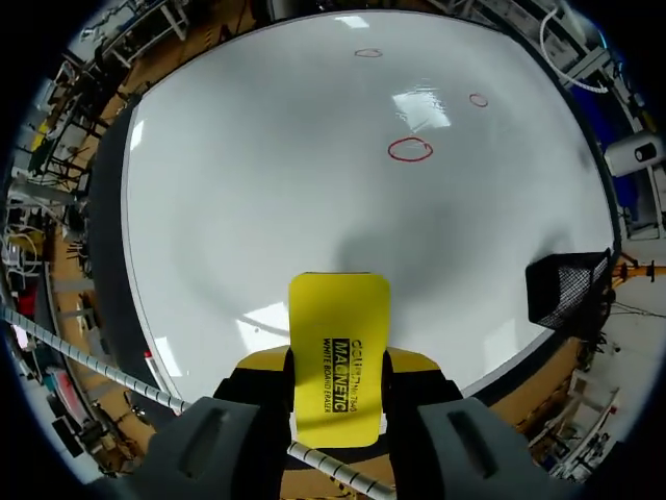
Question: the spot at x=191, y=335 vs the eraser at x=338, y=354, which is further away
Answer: the spot at x=191, y=335

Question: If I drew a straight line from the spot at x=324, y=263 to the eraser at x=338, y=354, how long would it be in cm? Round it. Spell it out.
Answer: ten centimetres

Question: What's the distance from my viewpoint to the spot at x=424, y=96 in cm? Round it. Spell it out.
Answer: nineteen centimetres

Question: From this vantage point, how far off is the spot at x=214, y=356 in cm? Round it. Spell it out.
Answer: eighteen centimetres

